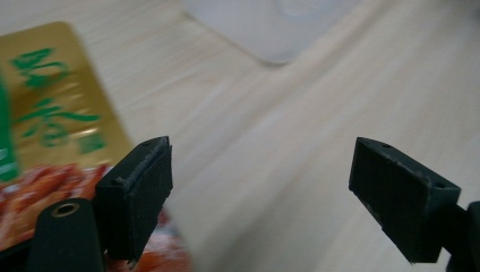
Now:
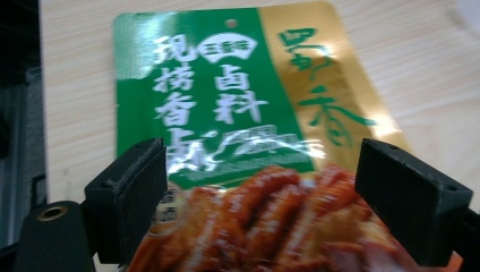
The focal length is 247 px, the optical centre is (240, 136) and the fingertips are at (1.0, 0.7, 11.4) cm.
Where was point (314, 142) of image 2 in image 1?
[24, 151]
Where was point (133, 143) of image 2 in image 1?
out of view
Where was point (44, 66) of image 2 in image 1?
out of view
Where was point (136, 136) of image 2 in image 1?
out of view
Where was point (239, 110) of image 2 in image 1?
out of view
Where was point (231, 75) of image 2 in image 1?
out of view
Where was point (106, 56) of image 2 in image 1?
out of view
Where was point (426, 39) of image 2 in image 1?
[161, 35]
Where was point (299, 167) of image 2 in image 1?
[3, 177]
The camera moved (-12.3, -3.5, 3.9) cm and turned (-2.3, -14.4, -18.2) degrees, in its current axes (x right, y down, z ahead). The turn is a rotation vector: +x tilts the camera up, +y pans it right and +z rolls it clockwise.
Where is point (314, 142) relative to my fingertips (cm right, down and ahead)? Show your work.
Same point in image 1: (24, 151)
Lens distortion: small
Without the rotation = (24, 151) rotated by (2.3, 14.4, 18.2) degrees = (120, 91)
Parallax in x = 120 − 314 = -194 px
Pixels from centre = 120 − 240 = -120 px
Depth = (focal length × move right − pixels from centre × move ahead) ÷ parallax = (247 × (-12.3) − (-120) × 3.9) ÷ (-194) = (-3038.1 − (-468)) ÷ (-194) = -2570.1 ÷ (-194) = 13.2 cm
Right of the camera = (x − centre x) × depth ÷ focal length = (314 − 240) × 13.2 ÷ 247 = 4.0 cm
Down from the camera = (y − centre y) × depth ÷ focal length = (142 − 136) × 13.2 ÷ 247 = 0.3 cm
Offset = (right, down, depth) − fingertips = (4.0, 0.3, 13.2) − (1.0, 0.7, 11.4) = (3.0, -0.4, 1.8) cm
Would the fingertips close on that exact spot? no
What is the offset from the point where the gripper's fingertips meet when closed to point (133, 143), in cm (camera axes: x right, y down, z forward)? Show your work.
Same point in image 1: out of view, so can't triangulate
Depth by eye ≈ 13.8 cm
Right of the camera = (x − centre x) × depth ÷ focal length = (133 − 240) × 13.8 ÷ 247 = -6.0 cm
Down from the camera = (y − centre y) × depth ÷ focal length = (143 − 136) × 13.8 ÷ 247 = 0.4 cm
Offset = (right, down, depth) − fingertips = (-6.0, 0.4, 13.8) − (1.0, 0.7, 11.4) = (-7.0, -0.3, 2.4) cm
Would the fingertips close on that exact spot? no
